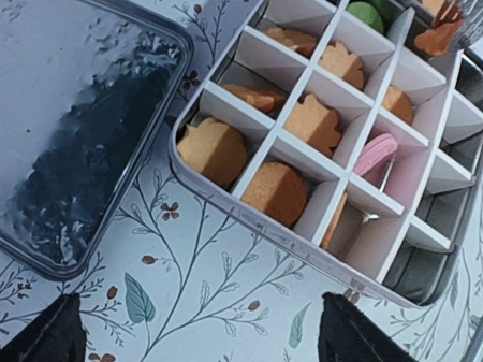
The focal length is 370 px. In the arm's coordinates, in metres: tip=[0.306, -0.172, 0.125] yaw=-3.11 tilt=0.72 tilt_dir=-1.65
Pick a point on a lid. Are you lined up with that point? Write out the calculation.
Lid: pixel (24, 129)
Spot straight below the gripper: (184, 269)
Offset right in the image ≈ -0.106 m
Offset up in the image ≈ 0.086 m
Image right, in the arm's axes = (cos(yaw), sin(yaw)) = (cos(-3.11), sin(-3.11)) = (-1.000, -0.032)
Image up, in the arm's axes = (-sin(yaw), cos(yaw)) = (0.032, -1.000)
Move = offset right × image right + offset up × image up = -0.106 × (-1.000, -0.032) + 0.086 × (0.032, -1.000) = (0.109, -0.083) m
Goal = tip + move = (0.306, -0.172) + (0.109, -0.083) = (0.415, -0.255) m
Length of the move = √(0.109² + (-0.083)²) = 0.137 m
Lined up (within 0.02 m)? 0.137 ≥ 0.02, so no
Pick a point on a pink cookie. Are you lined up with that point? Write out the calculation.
Pink cookie: pixel (381, 148)
Spot straight below the gripper: (184, 269)
Offset right in the image ≈ 0.111 m
Offset up in the image ≈ 0.067 m
Image right, in the arm's axes = (cos(yaw), sin(yaw)) = (cos(-3.11), sin(-3.11)) = (-1.000, -0.032)
Image up, in the arm's axes = (-sin(yaw), cos(yaw)) = (0.032, -1.000)
Move = offset right × image right + offset up × image up = 0.111 × (-1.000, -0.032) + 0.067 × (0.032, -1.000) = (-0.109, -0.071) m
Goal = tip + move = (0.306, -0.172) + (-0.109, -0.071) = (0.197, -0.243) m
Length of the move = √((-0.109)² + (-0.071)²) = 0.130 m
Lined up (within 0.02 m)? 0.130 ≥ 0.02, so no
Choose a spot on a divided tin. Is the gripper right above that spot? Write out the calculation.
Divided tin: pixel (403, 229)
Spot straight below the gripper: (184, 269)
Offset right in the image ≈ 0.116 m
Offset up in the image ≈ 0.019 m
Image right, in the arm's axes = (cos(yaw), sin(yaw)) = (cos(-3.11), sin(-3.11)) = (-1.000, -0.032)
Image up, in the arm's axes = (-sin(yaw), cos(yaw)) = (0.032, -1.000)
Move = offset right × image right + offset up × image up = 0.116 × (-1.000, -0.032) + 0.019 × (0.032, -1.000) = (-0.115, -0.023) m
Goal = tip + move = (0.306, -0.172) + (-0.115, -0.023) = (0.191, -0.195) m
Length of the move = √((-0.115)² + (-0.023)²) = 0.117 m
Lined up (within 0.02 m)? 0.117 ≥ 0.02, so no
